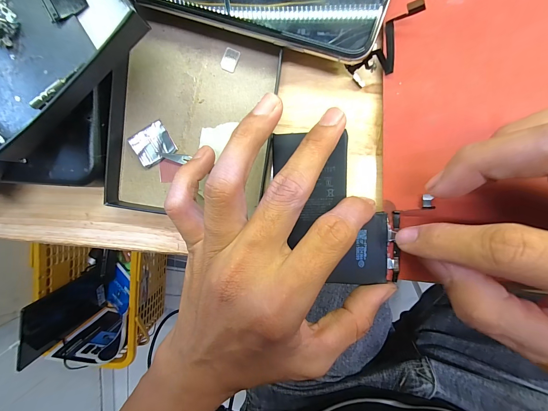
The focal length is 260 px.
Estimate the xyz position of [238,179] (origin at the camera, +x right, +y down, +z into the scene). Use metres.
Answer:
(-0.016, -0.012, 0.118)

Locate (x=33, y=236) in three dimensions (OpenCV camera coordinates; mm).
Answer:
(-171, 22, 181)

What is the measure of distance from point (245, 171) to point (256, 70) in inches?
2.96

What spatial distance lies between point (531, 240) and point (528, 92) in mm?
96

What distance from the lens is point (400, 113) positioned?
0.148m

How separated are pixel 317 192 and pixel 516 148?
8.7cm

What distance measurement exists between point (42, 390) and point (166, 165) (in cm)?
87.0

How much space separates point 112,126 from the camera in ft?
0.510

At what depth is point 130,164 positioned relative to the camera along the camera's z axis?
0.169 m

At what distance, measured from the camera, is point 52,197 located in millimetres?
176

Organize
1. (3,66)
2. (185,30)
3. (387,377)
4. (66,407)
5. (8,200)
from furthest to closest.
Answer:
(66,407) > (387,377) > (8,200) > (185,30) > (3,66)

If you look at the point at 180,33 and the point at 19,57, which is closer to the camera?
the point at 19,57

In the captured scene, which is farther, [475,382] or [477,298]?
[475,382]

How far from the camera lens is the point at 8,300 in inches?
20.40

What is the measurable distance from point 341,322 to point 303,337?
0.023 metres

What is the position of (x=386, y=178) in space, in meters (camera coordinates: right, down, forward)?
(0.064, -0.015, 0.153)

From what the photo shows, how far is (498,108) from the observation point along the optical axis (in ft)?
0.471

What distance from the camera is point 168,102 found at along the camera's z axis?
16.3 centimetres

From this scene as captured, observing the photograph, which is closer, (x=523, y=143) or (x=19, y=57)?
(x=523, y=143)

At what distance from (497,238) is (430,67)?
0.096 meters

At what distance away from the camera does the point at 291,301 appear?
0.112 m

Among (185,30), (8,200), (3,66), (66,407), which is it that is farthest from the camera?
(66,407)

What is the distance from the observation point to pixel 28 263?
0.556 metres
